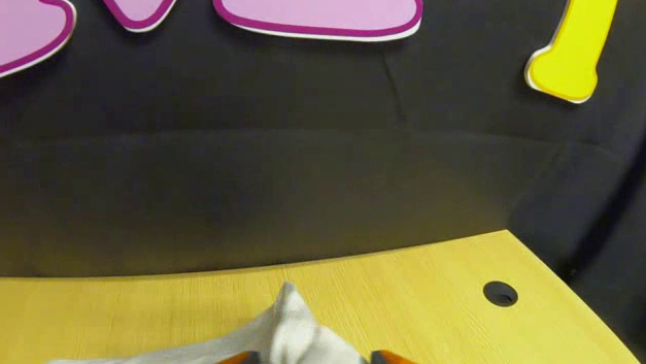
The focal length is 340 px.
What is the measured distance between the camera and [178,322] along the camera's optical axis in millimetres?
304

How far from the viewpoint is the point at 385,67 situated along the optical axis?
0.239m

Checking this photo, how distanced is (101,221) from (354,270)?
300mm

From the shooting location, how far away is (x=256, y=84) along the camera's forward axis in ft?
0.730

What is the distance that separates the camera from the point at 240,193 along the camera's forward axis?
289 mm

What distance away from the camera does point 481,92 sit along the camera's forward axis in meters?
0.279

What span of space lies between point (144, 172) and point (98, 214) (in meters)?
0.078

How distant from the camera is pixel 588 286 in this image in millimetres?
569

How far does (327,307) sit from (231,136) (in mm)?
232

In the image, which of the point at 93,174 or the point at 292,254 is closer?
the point at 93,174

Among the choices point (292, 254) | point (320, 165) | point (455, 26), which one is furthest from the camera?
point (292, 254)

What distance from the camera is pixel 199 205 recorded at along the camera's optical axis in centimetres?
28.5

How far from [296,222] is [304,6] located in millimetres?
230

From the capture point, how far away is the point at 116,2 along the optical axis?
0.472ft

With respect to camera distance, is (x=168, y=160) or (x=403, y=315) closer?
(x=168, y=160)

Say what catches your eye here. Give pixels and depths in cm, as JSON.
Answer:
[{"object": "yellow wooden table", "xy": [568, 358], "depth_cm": 27.2}]

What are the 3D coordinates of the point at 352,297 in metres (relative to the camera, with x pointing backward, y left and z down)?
(-0.356, -0.035, 0.150)

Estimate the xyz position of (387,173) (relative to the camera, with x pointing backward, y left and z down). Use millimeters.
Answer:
(-321, -64, -10)
